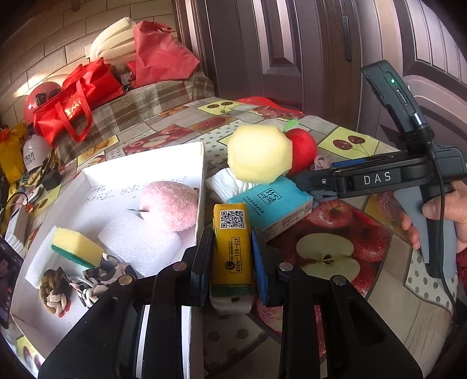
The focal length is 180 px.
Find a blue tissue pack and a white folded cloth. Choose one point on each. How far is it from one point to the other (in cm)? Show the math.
Blue tissue pack: pixel (270, 205), depth ≈ 15.8 cm
White folded cloth: pixel (223, 184), depth ≈ 18.7 cm
Offset across the image ≈ 4.8 cm
Depth offset = 18.7 − 15.8 = 2.9 cm
Total distance = √(offset across the image² + depth offset²) = √(4.8² + 2.9²) = 5.6 cm
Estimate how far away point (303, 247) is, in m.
0.149
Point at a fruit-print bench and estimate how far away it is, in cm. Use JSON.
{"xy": [344, 222], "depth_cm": 16.1}
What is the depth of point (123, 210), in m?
0.214
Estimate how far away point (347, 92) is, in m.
0.359
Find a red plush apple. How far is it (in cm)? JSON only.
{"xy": [303, 147], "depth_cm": 18.9}
